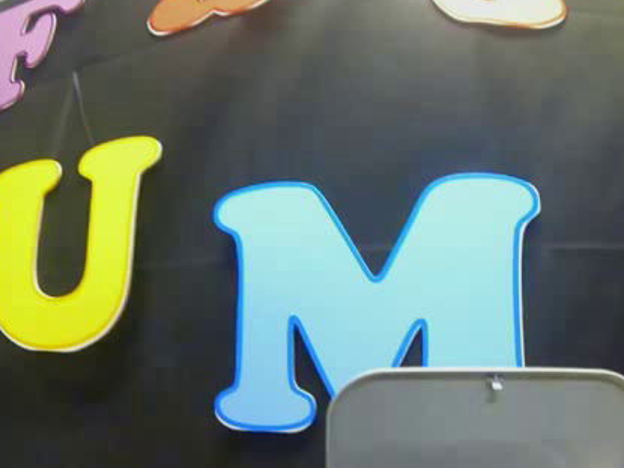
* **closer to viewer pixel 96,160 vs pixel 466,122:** pixel 466,122
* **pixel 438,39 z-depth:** 54.6 cm
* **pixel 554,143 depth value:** 47.9 cm
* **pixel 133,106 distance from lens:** 60.4 cm
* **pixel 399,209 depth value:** 49.0 cm
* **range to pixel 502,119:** 49.8 cm
